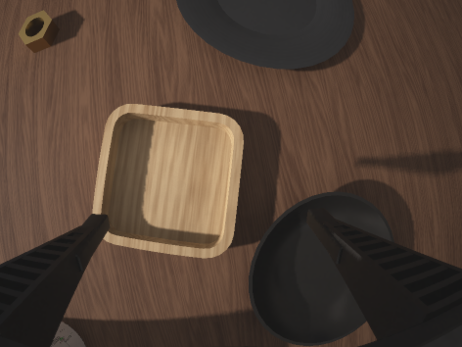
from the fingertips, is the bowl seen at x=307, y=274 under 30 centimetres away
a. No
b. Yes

b.

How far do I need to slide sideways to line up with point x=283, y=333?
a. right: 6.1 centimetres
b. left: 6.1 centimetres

a.

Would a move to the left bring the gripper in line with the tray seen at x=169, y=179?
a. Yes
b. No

a.

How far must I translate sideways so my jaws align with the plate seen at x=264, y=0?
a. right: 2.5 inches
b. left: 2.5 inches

a.

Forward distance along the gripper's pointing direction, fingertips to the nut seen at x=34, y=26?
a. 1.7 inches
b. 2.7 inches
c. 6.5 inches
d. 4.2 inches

c.

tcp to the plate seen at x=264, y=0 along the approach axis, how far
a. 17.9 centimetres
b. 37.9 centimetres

a.

